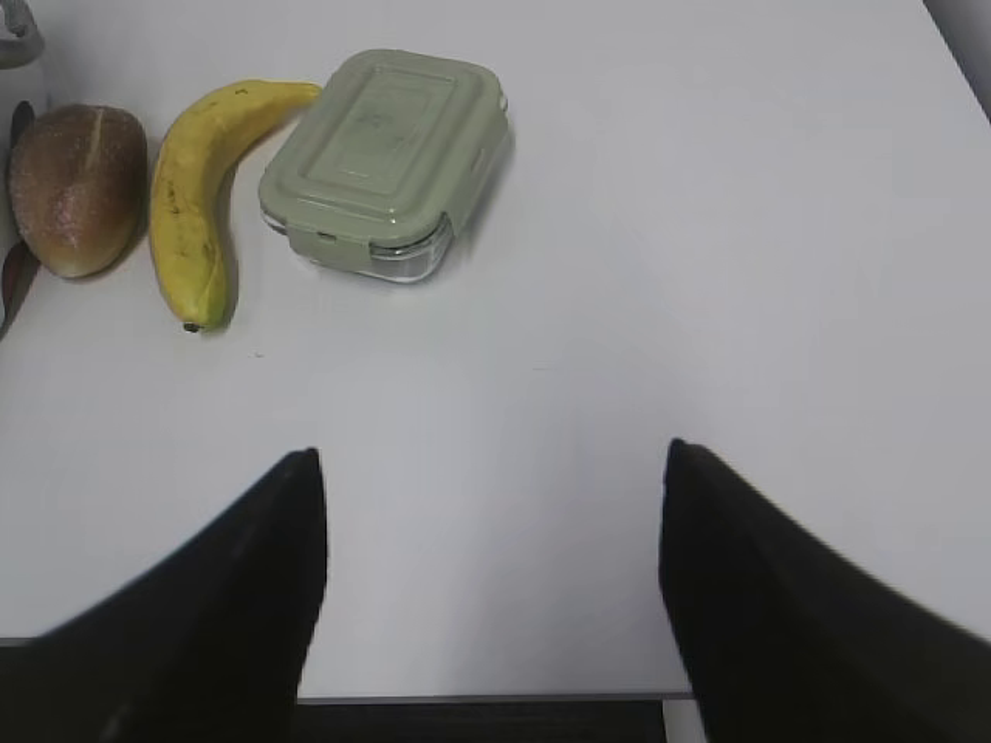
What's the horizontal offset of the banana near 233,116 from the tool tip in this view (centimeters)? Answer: Left by 15.2 centimeters.
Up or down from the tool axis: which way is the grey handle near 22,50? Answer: Up.
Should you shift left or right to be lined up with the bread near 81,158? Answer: Left.
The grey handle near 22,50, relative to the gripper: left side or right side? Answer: Left.
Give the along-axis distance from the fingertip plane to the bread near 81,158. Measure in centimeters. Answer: Around 32.6 centimeters.
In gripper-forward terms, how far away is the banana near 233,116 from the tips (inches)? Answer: Around 15.4 inches.
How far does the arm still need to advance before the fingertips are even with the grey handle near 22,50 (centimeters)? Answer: Around 36.3 centimeters.
